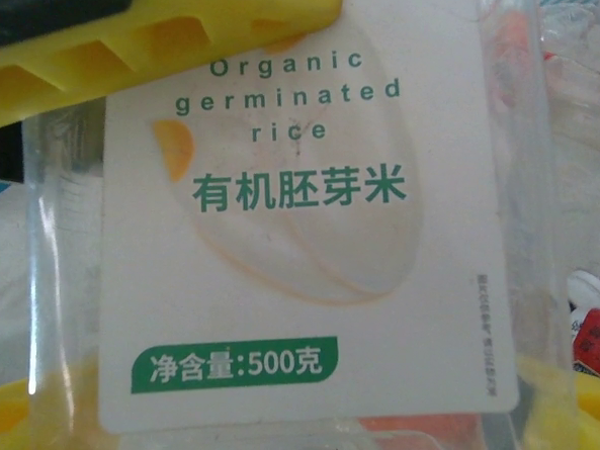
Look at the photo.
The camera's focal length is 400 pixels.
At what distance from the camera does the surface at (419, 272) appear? Estimated at 7 cm.
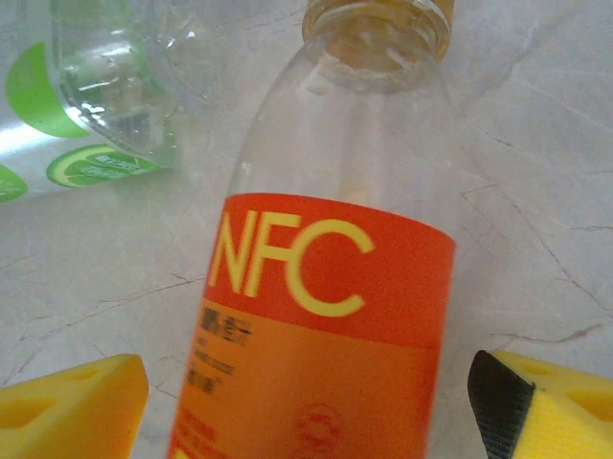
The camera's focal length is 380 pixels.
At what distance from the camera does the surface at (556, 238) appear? Estimated at 11 cm.
